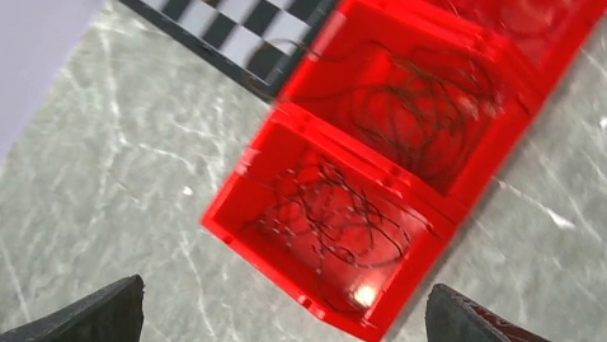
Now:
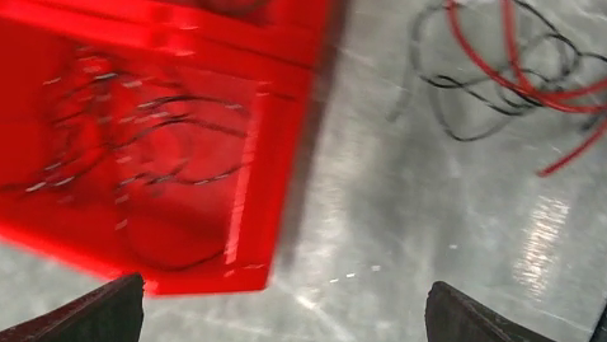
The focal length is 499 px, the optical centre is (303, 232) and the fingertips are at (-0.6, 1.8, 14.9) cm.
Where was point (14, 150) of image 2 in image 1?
[257, 202]
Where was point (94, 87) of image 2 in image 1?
[321, 185]
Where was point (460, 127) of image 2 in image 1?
[534, 294]
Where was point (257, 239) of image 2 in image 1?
[388, 312]
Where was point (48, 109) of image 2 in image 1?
[283, 186]
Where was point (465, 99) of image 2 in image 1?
[542, 278]
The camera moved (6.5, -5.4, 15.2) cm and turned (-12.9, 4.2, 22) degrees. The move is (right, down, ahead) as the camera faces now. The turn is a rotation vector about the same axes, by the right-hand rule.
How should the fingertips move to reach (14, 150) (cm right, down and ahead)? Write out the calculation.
Match in image 1: (257, 202)
Lens distortion: small
With the camera's turn undone = (257, 202) rotated by (12.9, -4.2, -22) degrees = (188, 116)
Shift in x = 188 − 14 = 174 px
Pixels from centre = 188 − 303 = -115 px
Depth = (focal length × move right − pixels from centre × move ahead) / shift = (499 × 6.5 − (-115) × 15.2) / 174 = (3243.5 − (-1748)) / 174 = 4991.5 / 174 = 28.7 cm
Right of the camera ≈ -16.8 cm
Down from the camera ≈ -4.7 cm
From the fingertips = (right, down, depth) − fingertips = (-16.8, -4.7, 28.7) − (-0.6, 1.8, 14.9) = (-16.2, -6.5, 13.8) cm
Between the fingers? no
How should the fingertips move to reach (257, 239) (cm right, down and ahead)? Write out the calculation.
Match in image 1: (388, 312)
Lens distortion: small
With the camera's turn undone = (388, 312) rotated by (12.9, -4.2, -22) degrees = (353, 171)
Shift in x = 353 − 257 = 96 px
Pixels from centre = 353 − 303 = 50 px
Depth = (focal length × move right − pixels from centre × move ahead) / shift = (499 × 6.5 − 50 × 15.2) / 96 = (3243.5 − 760) / 96 = 2483.5 / 96 = 25.9 cm
Right of the camera = (x − centre x) × depth / focal length = (257 − 303) × 25.9 / 499 = -2.4 cm
Down from the camera = (y − centre y) × depth / focal length = (239 − 232) × 25.9 / 499 = 0.4 cm
From the fingertips = (right, down, depth) − fingertips = (-2.4, 0.4, 25.9) − (-0.6, 1.8, 14.9) = (-1.8, -1.4, 11.0) cm
Between the fingers? no
